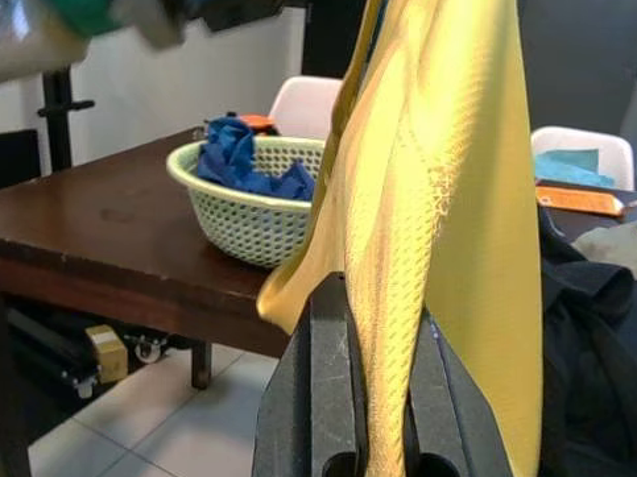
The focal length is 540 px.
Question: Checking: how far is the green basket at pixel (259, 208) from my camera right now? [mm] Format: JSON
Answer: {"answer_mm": 491}

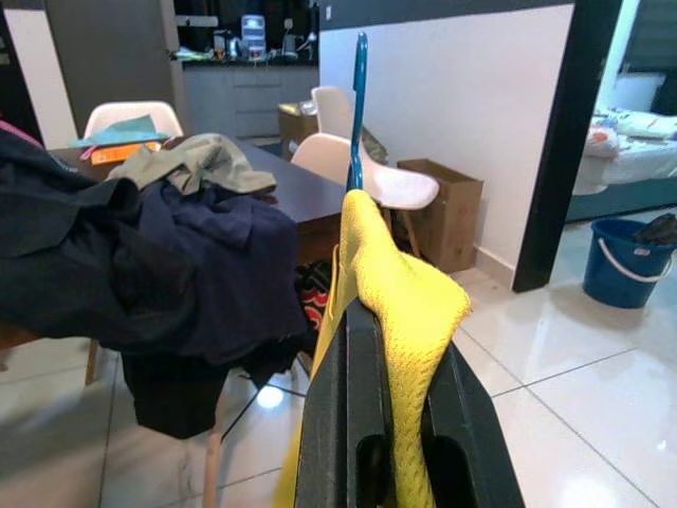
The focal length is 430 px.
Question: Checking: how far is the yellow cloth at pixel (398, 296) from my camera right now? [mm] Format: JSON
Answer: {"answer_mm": 83}

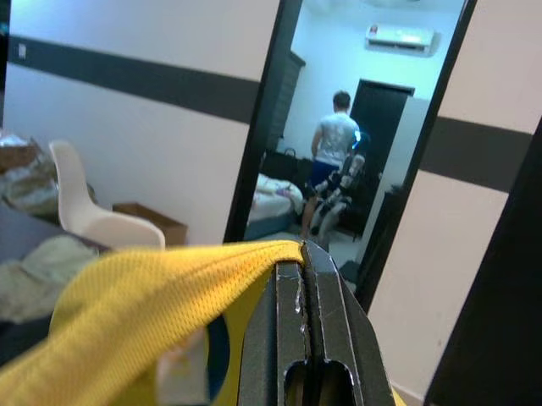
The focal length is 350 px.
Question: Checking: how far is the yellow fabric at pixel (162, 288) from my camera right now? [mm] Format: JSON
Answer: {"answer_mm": 94}

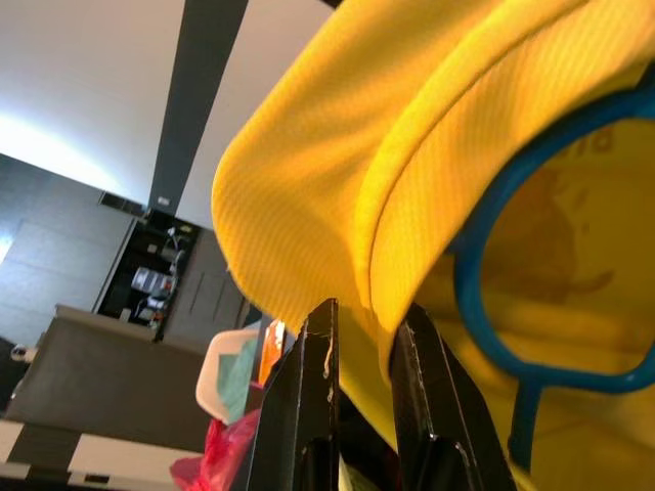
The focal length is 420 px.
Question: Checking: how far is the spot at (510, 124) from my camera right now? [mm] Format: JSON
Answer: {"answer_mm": 86}

